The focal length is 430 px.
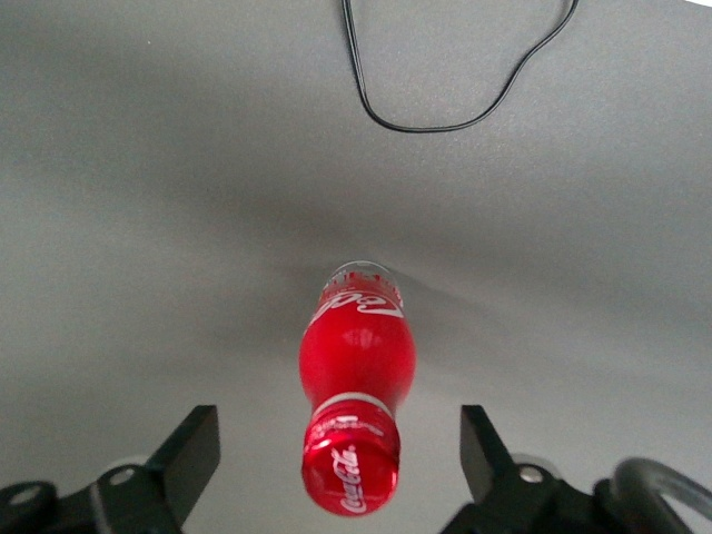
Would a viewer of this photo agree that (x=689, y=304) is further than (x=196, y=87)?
Yes

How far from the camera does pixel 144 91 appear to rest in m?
0.267

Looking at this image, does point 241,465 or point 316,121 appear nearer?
point 316,121

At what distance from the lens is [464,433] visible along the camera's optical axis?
0.133 meters

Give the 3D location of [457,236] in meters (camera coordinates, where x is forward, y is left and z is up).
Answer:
(0.284, -0.064, 0.021)

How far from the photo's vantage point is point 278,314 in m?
0.292

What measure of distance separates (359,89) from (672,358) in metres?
0.284

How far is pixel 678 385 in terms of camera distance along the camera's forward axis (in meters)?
0.303

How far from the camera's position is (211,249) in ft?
0.934

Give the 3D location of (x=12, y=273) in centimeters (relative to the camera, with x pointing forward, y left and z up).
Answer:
(28.7, 23.6, -0.4)

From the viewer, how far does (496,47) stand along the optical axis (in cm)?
26.4

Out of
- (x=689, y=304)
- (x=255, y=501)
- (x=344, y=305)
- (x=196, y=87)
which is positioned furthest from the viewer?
(x=255, y=501)

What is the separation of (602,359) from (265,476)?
0.842 feet

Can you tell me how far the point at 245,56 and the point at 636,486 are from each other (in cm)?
28.1

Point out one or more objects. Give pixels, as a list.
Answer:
- coke bottle [354,389]
- cable [432,130]

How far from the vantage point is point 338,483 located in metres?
0.114

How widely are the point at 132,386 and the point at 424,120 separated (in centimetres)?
27.0

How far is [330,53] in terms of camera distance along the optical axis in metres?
0.264
